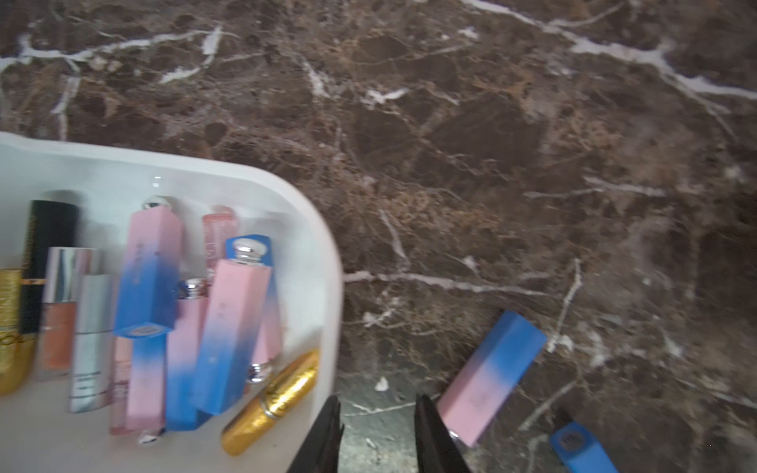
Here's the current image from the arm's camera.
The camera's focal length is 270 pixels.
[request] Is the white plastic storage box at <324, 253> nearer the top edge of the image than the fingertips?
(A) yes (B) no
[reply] A
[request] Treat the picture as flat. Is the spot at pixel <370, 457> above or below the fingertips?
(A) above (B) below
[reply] B
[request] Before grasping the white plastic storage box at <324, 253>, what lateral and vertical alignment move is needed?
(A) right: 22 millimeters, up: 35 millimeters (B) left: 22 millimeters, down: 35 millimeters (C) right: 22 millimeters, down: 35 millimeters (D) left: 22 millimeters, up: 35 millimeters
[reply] D
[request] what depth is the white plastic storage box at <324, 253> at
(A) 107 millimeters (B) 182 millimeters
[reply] A
